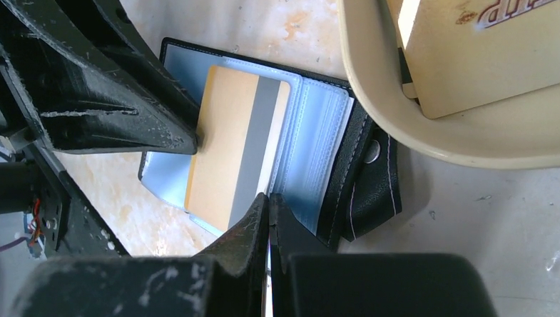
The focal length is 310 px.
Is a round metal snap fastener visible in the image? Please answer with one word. Yes
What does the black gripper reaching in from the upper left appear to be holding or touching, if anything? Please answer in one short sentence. It appears to be touching the tan card with a dark stripe.
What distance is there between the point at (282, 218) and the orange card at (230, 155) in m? 0.064 m
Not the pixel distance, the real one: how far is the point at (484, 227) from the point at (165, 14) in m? 0.226 m
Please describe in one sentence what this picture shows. The picture shows an open blue and black wallet holding a tan card with a dark stripe, lying on a pale, stained surface beside a beige tray, with black robotic grippers close to it.
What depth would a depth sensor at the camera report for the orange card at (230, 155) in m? 0.161 m
